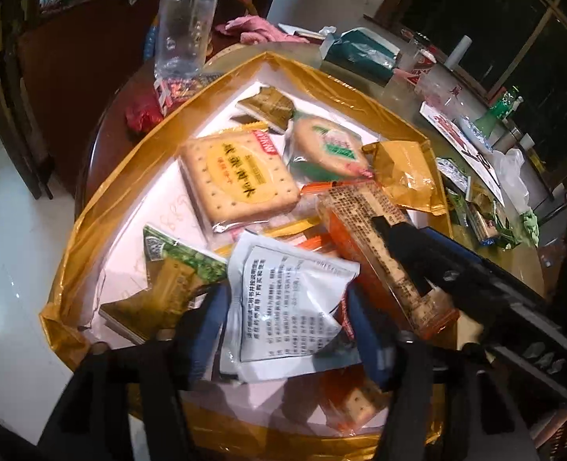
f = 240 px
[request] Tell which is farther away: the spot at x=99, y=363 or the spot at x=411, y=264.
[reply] That would be the spot at x=411, y=264.
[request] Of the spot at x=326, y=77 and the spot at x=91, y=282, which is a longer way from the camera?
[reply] The spot at x=326, y=77, I'd say.
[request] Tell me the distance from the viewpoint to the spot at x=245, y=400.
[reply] Looks like 3.9 inches.
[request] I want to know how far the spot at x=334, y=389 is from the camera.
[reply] That's 4.2 inches.
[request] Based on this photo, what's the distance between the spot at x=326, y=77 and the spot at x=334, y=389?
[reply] I'd say 11.3 inches.
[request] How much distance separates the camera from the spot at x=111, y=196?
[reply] About 4.0 inches.
